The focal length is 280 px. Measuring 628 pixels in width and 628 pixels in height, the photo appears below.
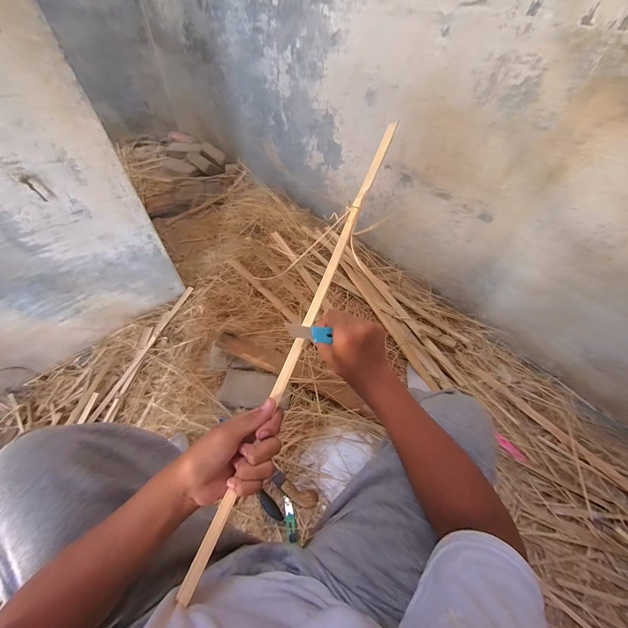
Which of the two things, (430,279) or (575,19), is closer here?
(575,19)

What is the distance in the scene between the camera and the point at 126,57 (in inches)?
60.73

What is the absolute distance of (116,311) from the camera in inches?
36.59

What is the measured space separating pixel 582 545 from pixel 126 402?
122.9 centimetres

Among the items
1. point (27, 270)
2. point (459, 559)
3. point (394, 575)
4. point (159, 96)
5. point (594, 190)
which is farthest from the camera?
point (159, 96)

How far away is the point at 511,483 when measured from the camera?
0.750 meters

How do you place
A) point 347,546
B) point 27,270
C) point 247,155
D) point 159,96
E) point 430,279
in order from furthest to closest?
point 159,96, point 247,155, point 430,279, point 27,270, point 347,546

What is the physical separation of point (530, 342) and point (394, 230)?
58.2 centimetres

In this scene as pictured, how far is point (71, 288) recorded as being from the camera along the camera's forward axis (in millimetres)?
787

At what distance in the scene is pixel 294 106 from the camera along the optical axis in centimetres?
110.9

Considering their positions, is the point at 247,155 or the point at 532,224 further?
the point at 247,155

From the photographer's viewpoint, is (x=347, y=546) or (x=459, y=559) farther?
(x=347, y=546)

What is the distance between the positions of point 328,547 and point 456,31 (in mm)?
1040

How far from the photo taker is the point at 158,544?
0.315m

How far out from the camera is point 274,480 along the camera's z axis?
0.733 m

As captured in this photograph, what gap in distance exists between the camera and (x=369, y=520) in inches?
15.70

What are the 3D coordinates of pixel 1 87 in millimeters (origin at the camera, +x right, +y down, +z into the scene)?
(-549, -399, 498)

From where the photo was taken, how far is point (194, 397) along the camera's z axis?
0.847 meters

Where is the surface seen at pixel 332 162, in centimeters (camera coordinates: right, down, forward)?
(7.4, -59.7, 111.4)

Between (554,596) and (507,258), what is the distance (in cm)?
78.8

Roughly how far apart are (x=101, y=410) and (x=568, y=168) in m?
1.319

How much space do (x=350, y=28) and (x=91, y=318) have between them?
45.02 inches

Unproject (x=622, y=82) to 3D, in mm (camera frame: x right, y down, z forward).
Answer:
(553, -415, 508)
